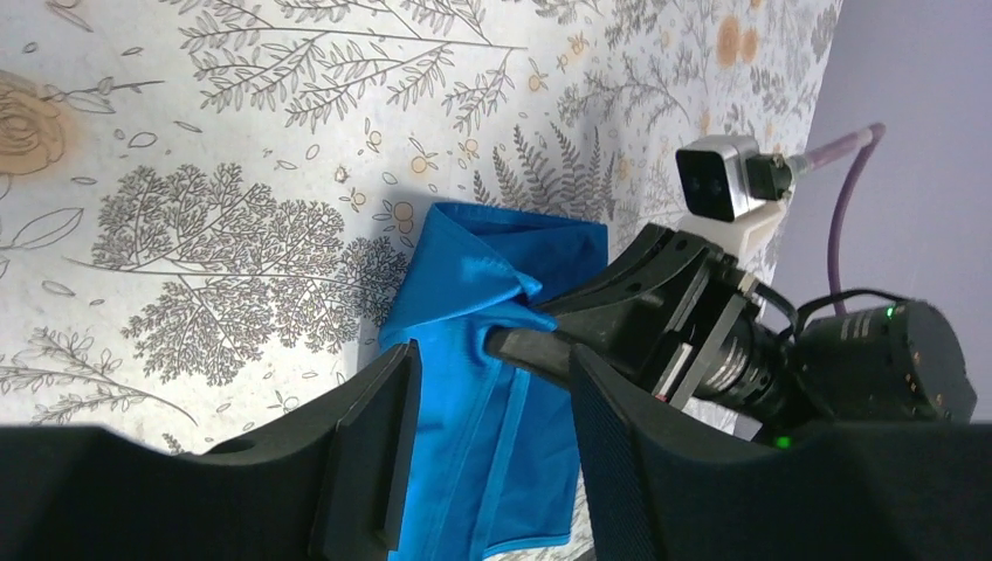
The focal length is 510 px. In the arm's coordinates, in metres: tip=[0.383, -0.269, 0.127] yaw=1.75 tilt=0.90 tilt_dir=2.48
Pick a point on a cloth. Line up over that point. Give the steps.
Cloth: at (494, 402)
Where the gripper would land: (323, 268)
Gap right in the image ≈ 0.075 m
Gap up in the image ≈ -0.085 m
Image right, in the arm's axes = (cos(yaw), sin(yaw)) = (cos(1.75), sin(1.75)) = (-0.178, 0.984)
Image up, in the arm's axes = (-sin(yaw), cos(yaw)) = (-0.984, -0.178)
Move = gap right * image right + gap up * image up = 0.075 * (-0.178, 0.984) + (-0.085) * (-0.984, -0.178) = (0.070, 0.089) m
Goal = tip + move = (0.383, -0.269) + (0.070, 0.089) = (0.453, -0.180) m
Distance to move = sqrt(0.070^2 + 0.089^2) = 0.113 m
Lined up before moving (within 0.02 m)? 0.113 >= 0.02, so no
